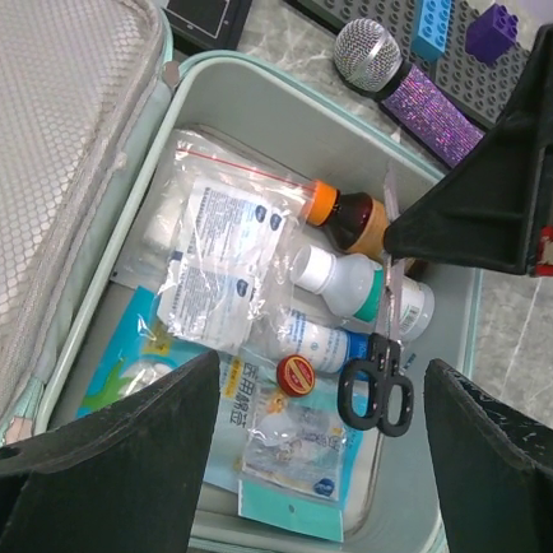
Prompt: Distance of the white bottle located at (347, 280) from the gripper fingertips (meters)? Leave out the unit.
Response: 0.186

